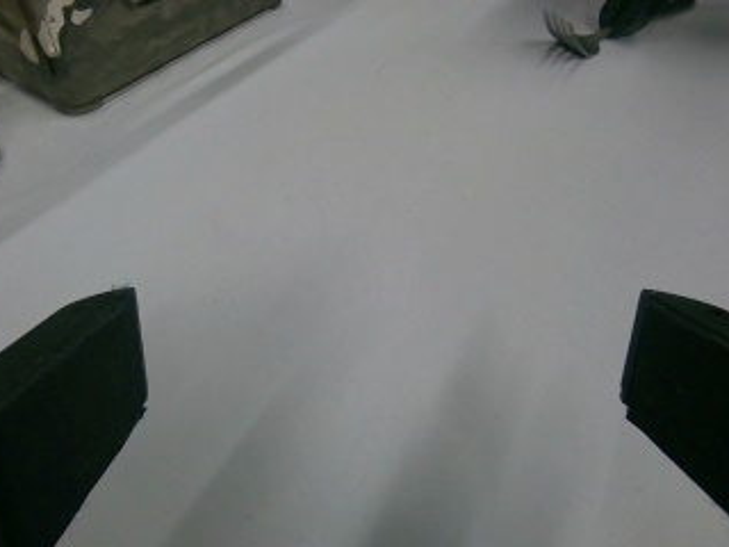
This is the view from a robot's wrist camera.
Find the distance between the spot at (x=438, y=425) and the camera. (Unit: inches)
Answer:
approximately 5.5 in
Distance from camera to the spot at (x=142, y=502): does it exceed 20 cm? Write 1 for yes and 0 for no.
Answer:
0
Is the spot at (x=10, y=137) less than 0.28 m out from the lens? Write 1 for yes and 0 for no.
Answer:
1
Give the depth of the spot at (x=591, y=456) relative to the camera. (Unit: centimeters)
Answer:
approximately 14.1 cm
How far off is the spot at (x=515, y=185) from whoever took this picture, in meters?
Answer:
approximately 0.211 m
